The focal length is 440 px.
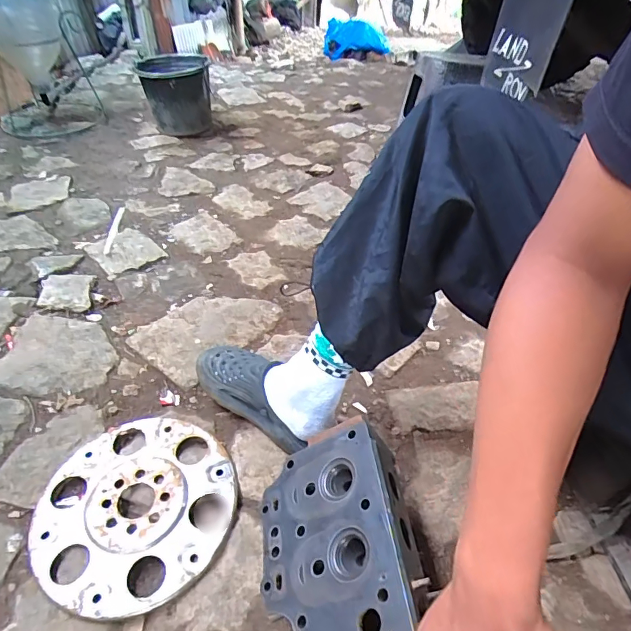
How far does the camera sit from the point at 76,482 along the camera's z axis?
2.092ft

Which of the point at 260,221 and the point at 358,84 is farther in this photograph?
the point at 358,84

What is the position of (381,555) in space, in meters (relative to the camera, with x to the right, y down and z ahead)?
(0.066, 0.238, 0.441)

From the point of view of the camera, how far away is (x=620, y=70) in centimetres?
26.1

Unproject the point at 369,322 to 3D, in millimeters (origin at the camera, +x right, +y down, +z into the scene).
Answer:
(66, 8, 541)

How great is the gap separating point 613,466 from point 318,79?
214.4cm

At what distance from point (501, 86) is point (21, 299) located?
4.178ft

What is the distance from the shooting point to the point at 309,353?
2.068ft

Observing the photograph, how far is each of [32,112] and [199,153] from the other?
0.658m

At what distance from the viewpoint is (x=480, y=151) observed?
0.428 meters

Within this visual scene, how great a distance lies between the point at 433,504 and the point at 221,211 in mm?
916

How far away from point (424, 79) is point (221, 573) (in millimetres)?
1490

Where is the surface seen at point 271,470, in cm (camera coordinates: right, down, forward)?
(-6.6, 23.3, 66.7)

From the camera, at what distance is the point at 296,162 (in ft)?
4.947

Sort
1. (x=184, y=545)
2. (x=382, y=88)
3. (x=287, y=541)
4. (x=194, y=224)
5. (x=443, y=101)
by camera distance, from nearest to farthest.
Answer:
1. (x=443, y=101)
2. (x=287, y=541)
3. (x=184, y=545)
4. (x=194, y=224)
5. (x=382, y=88)

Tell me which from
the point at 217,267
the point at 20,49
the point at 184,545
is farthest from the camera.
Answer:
the point at 20,49

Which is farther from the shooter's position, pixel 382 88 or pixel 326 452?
pixel 382 88

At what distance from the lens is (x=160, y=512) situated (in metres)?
0.599

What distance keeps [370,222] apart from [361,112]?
61.48 inches

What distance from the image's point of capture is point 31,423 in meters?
0.707

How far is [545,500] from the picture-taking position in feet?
0.997

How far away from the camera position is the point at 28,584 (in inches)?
21.44

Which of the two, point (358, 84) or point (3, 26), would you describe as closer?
point (3, 26)
